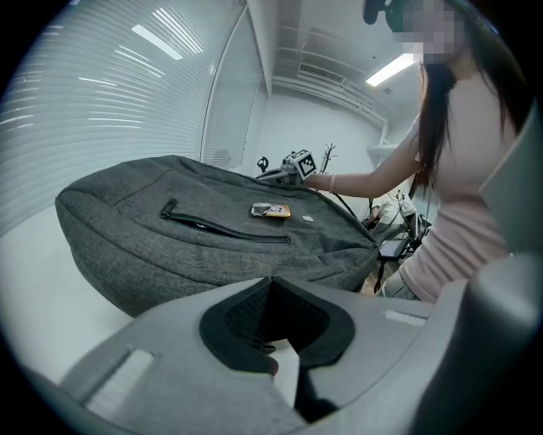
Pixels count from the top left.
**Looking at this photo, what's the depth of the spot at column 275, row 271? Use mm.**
The camera depth at the spot at column 275, row 271 is 125 mm.

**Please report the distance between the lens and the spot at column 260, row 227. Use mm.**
From the viewpoint of this photo, the spot at column 260, row 227 is 192 mm away.

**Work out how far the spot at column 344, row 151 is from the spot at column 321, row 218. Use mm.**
The Euclidean distance from the spot at column 344, row 151 to the spot at column 321, row 218 measures 3402 mm.

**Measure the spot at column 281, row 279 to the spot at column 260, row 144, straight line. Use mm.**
Measured point to point, the spot at column 281, row 279 and the spot at column 260, row 144 are 3154 mm apart.

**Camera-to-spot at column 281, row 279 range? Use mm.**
The camera depth at the spot at column 281, row 279 is 97 mm.

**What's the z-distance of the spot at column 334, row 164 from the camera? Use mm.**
The spot at column 334, row 164 has a depth from the camera of 2850 mm.

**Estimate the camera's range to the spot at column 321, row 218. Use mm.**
The estimated depth of the spot at column 321, row 218 from the camera is 255 mm.

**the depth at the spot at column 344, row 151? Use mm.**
Measured from the camera, the spot at column 344, row 151 is 2707 mm away.

